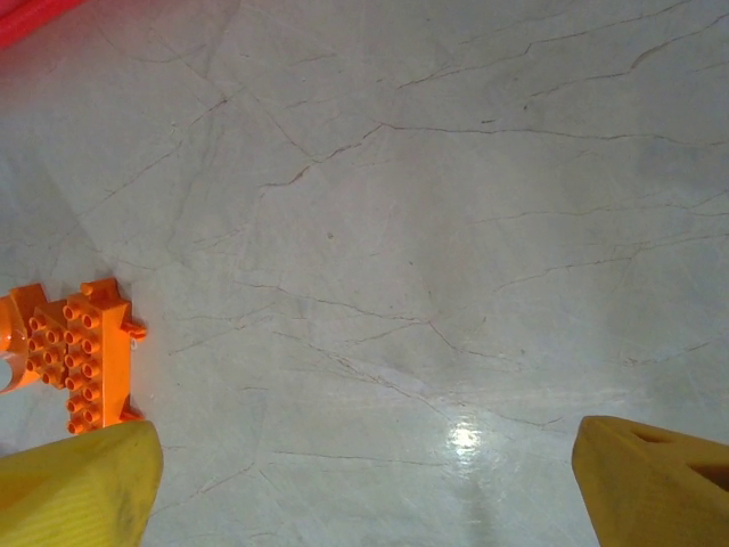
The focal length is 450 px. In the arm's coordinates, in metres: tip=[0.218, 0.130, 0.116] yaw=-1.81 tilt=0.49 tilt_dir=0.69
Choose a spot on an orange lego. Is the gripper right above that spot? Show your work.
Orange lego: at (99, 333)
Where the gripper would land: (463, 317)
Gap right in the picture ~ -0.206 m
Gap up in the picture ~ -0.025 m
Picture right, in the arm's axes = (cos(yaw), sin(yaw)) = (cos(-1.81), sin(-1.81)) = (-0.237, -0.972)
Picture up, in the arm's axes = (-sin(yaw), cos(yaw)) = (0.972, -0.237)
Move = gap right * picture right + gap up * picture up = -0.206 * (-0.237, -0.972) + (-0.025) * (0.972, -0.237) = (0.025, 0.206) m
Goal = tip + move = (0.218, 0.130) + (0.025, 0.206) = (0.243, 0.336) m
Distance to move = sqrt(0.025**2 + 0.206**2) = 0.208 m
Lined up (within 0.02 m)? 0.208 >= 0.02, so no
